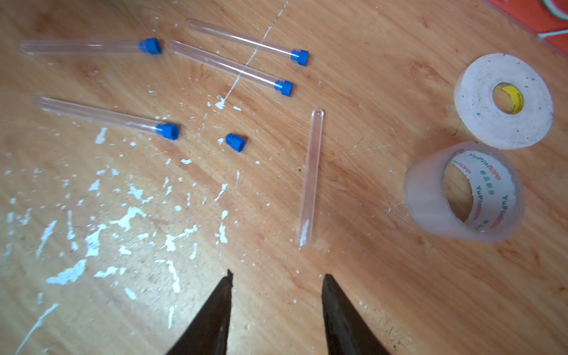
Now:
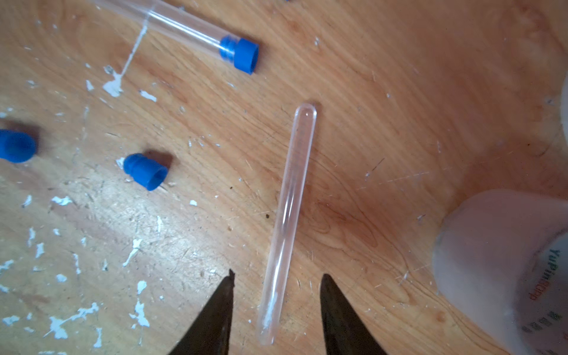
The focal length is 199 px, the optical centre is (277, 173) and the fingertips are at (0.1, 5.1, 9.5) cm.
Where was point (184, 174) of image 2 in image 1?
[253, 146]
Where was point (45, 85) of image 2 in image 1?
[187, 104]
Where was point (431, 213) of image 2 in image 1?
[397, 168]
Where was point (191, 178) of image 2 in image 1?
[257, 149]
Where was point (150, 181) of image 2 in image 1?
[239, 145]
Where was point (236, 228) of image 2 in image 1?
[281, 177]
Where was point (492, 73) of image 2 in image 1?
[413, 94]
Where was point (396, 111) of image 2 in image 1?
[365, 113]
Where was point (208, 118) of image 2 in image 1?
[267, 118]
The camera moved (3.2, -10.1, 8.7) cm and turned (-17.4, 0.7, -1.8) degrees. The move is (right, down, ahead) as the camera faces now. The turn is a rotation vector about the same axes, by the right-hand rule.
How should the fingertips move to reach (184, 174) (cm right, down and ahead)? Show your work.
Match in image 1: (253, 146)
Lens distortion: small
Without the rotation = (253, 146) rotated by (17.4, -0.7, 1.8) degrees = (250, 79)
Shift in y = 79 - 174 = -95 px
Pixels from centre = 79 - 173 = -94 px
Depth = (focal length × move down - pixels from centre × move ahead) / shift = (199 × (-10.1) - (-94) × 8.7) / (-95) = (-2009.9 - (-817.8)) / (-95) = -1192.1 / (-95) = 12.5 cm
Right of the camera = (x - centre x) × depth / focal length = (184 - 277) × 12.5 / 199 = -5.8 cm
Down from the camera = (y - centre y) × depth / focal length = (174 - 173) × 12.5 / 199 = 0.1 cm
Offset = (right, down, depth) - fingertips = (-5.8, 0.1, 12.5) - (0.1, 5.1, 9.5) = (-5.9, -5.0, 3.0) cm
Between the fingers? no
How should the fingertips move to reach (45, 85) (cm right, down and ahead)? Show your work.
Match in image 1: (187, 104)
Lens distortion: small
Without the rotation = (187, 104) rotated by (17.4, -0.7, 1.8) degrees = (171, 21)
Shift in x = 171 - 45 = 126 px
Pixels from centre = 171 - 277 = -106 px
Depth = (focal length × move right - pixels from centre × move ahead) / shift = (199 × 3.2 - (-106) × 8.7) / 126 = (636.8 - (-922.2)) / 126 = 1559 / 126 = 12.4 cm
Right of the camera ≈ -14.6 cm
Down from the camera ≈ -5.1 cm
Offset = (right, down, depth) - fingertips = (-14.6, -5.1, 12.4) - (0.1, 5.1, 9.5) = (-14.7, -10.2, 2.9) cm
Between the fingers? no
